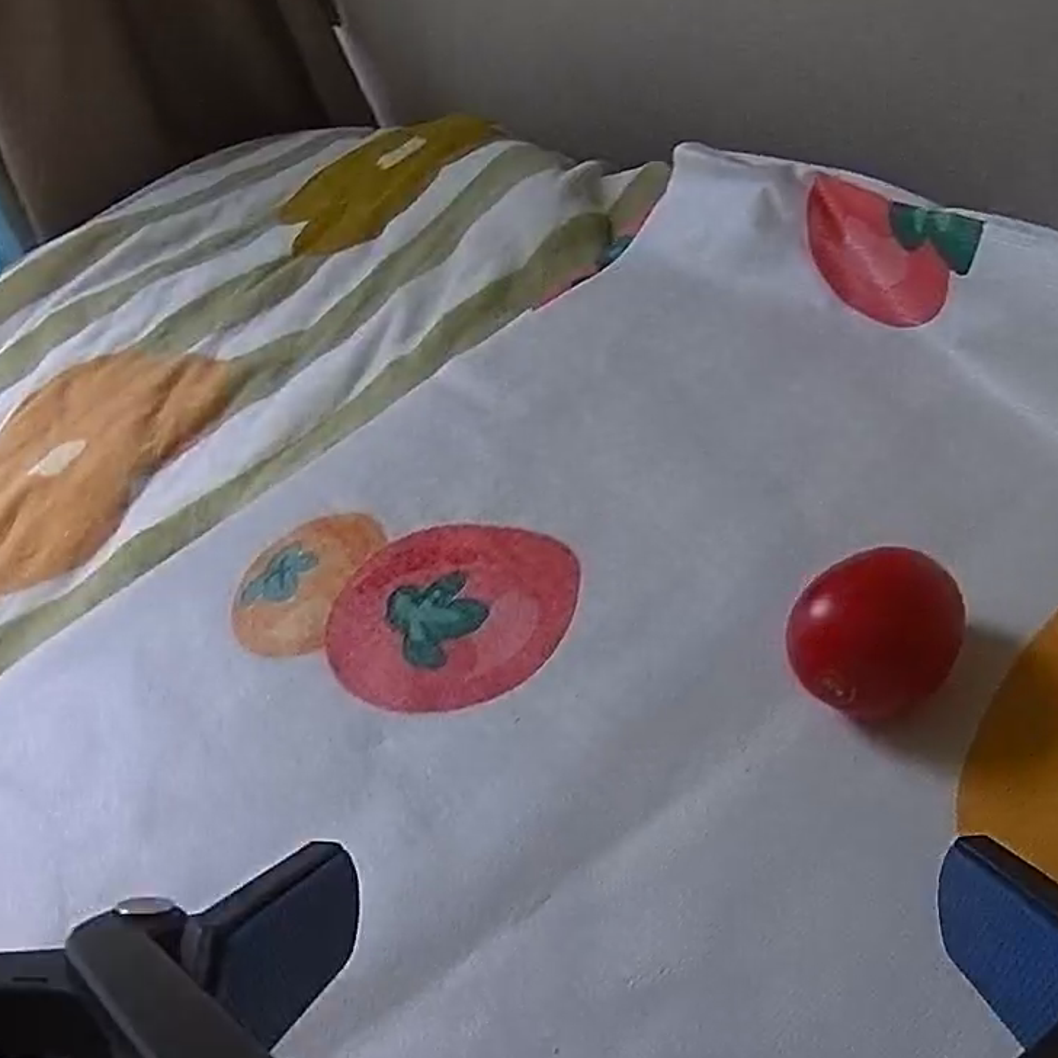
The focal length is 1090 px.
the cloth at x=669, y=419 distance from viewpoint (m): 0.273
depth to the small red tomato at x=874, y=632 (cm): 18.4
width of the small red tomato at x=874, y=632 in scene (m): 0.030
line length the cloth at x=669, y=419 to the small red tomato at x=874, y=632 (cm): 10.9
